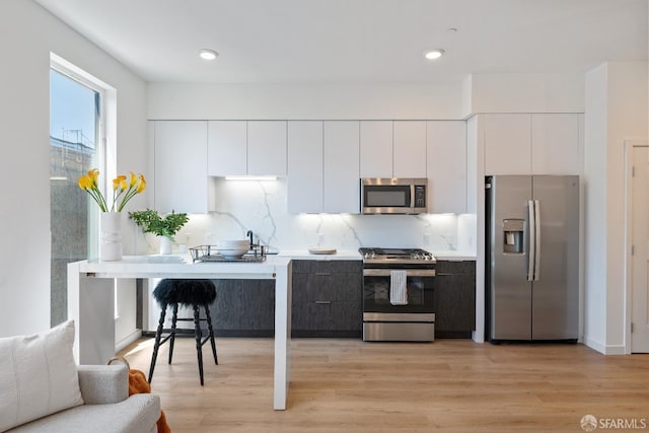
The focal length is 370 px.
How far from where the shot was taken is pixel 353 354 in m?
3.52

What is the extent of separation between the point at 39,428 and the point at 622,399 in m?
3.49

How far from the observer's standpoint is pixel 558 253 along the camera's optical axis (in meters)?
3.74

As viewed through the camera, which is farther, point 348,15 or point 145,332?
point 145,332

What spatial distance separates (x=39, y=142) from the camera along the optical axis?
256 cm

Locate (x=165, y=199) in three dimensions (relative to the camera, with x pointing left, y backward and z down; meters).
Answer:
(1.76, -4.16, -0.19)

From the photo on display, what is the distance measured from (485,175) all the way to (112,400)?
3634 millimetres

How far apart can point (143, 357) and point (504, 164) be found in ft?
13.0

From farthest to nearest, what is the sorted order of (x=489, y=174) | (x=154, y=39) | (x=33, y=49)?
(x=489, y=174), (x=154, y=39), (x=33, y=49)

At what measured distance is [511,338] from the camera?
12.3 feet

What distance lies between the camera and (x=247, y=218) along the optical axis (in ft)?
14.7

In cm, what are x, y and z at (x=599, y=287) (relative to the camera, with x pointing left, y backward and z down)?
(-264, -360, 68)

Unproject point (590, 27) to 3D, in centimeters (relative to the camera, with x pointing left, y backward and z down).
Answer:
(-205, -289, -146)

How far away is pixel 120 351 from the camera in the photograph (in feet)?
11.7

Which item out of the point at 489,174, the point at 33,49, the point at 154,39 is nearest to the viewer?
the point at 33,49

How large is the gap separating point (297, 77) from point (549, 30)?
2.29 m

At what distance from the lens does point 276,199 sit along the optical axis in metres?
4.48

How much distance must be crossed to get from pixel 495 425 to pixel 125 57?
13.7 feet

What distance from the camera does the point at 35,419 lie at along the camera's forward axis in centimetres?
153

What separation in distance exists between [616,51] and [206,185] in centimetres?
413

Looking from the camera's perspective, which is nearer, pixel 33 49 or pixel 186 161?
pixel 33 49

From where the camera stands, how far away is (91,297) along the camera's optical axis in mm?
2453
